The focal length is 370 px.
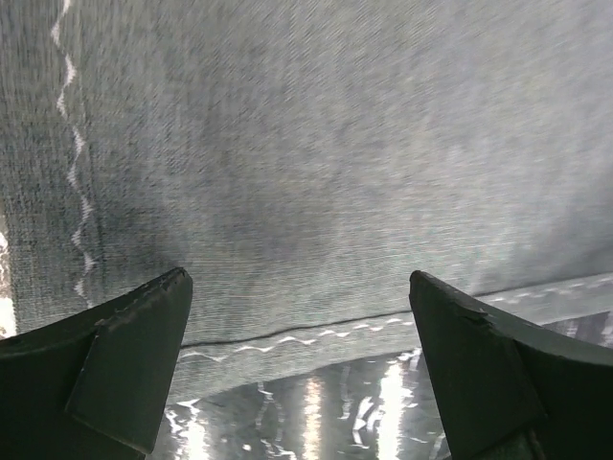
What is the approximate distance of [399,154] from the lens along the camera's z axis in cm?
20.0

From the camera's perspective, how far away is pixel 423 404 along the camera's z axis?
0.861 ft

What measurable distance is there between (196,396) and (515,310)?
0.816 ft

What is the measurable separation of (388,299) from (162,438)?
0.136m

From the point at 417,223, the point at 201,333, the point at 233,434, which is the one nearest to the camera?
the point at 201,333

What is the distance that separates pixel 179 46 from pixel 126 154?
1.74 inches

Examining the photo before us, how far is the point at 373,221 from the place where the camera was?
201 mm

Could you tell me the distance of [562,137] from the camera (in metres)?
0.273

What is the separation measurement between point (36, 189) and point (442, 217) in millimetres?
201

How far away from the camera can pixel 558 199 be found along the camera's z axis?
29.0cm

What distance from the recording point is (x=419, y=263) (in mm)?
226

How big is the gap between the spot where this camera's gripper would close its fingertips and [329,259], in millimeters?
46

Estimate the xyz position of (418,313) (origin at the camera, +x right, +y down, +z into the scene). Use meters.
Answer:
(0.042, 0.031, 0.143)

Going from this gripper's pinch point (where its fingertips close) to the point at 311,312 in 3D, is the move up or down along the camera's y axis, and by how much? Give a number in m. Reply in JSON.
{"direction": "down", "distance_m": 0.022}

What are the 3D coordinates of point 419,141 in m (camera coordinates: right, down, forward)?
(0.061, -0.051, 0.204)

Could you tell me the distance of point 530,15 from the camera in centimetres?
22.6

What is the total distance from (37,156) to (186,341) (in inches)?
3.60

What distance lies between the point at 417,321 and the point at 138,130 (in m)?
0.127

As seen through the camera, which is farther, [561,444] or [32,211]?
[32,211]

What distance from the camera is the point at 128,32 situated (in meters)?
0.127

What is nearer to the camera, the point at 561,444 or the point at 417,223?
the point at 561,444

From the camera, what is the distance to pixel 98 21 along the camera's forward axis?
12.3 centimetres

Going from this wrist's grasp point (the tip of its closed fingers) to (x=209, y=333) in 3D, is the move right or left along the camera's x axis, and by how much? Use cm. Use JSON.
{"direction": "left", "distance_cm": 4.3}

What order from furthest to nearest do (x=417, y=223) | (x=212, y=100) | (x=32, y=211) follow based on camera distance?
(x=417, y=223) > (x=212, y=100) > (x=32, y=211)

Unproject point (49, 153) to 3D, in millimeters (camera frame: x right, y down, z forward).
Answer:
(-87, -27, 124)

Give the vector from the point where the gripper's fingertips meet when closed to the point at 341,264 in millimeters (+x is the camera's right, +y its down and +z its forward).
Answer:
(20, -3, 48)

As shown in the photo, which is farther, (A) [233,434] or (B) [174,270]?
(A) [233,434]
